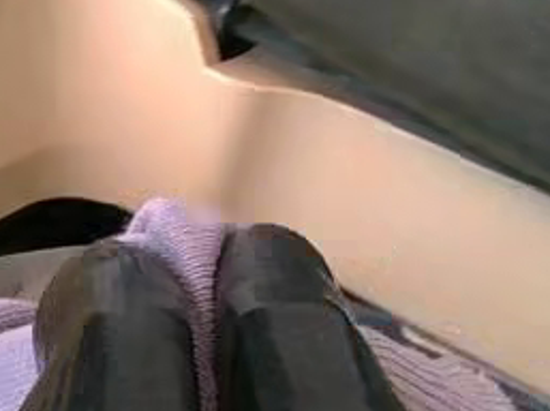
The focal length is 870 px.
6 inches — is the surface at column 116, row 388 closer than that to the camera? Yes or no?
yes
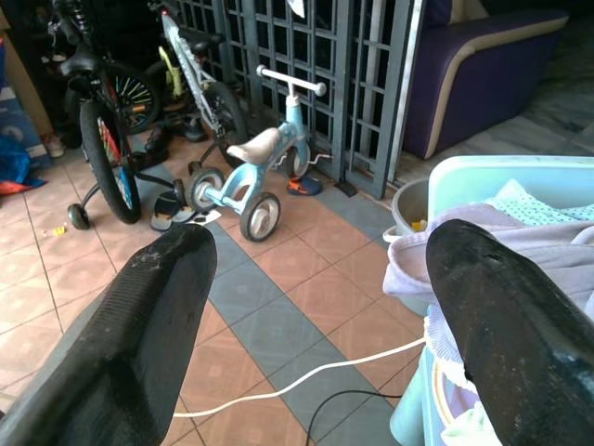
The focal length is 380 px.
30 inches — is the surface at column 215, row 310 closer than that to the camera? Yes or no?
no
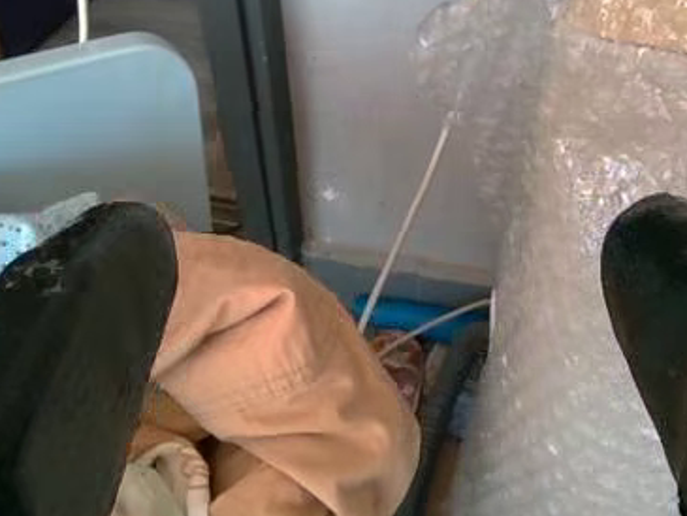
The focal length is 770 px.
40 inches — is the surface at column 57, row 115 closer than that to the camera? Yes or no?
yes
